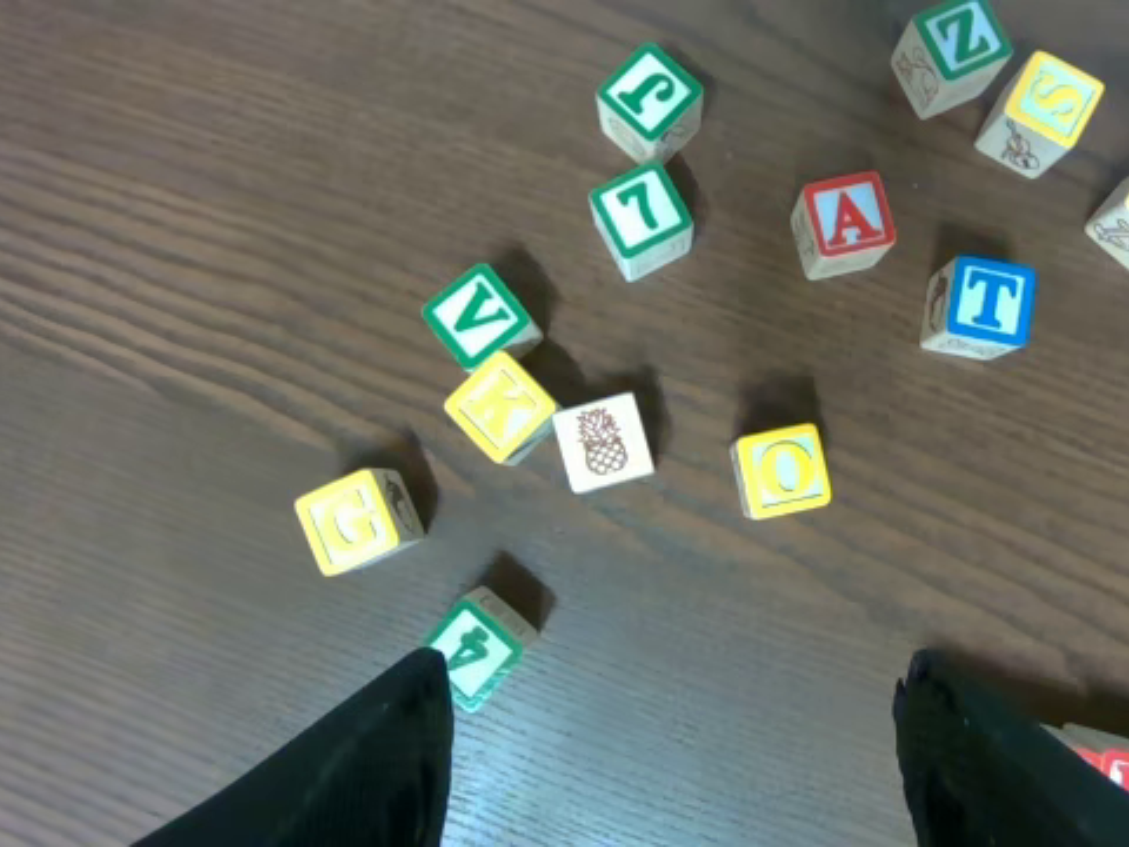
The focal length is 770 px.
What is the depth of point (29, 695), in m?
0.29
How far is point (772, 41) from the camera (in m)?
0.32
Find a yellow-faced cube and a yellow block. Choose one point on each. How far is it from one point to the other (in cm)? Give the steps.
Yellow-faced cube: at (775, 457), depth ≈ 27.4 cm
Yellow block: at (499, 408), depth ≈ 27.5 cm
Difference in the image plane ≈ 10.0 cm
Depth difference = 27.5 − 27.4 = 0.1 cm
Distance = √(difference in the image plane² + depth difference²) = √(10.0² + 0.1²) = 10.0 cm
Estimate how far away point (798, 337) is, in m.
0.31
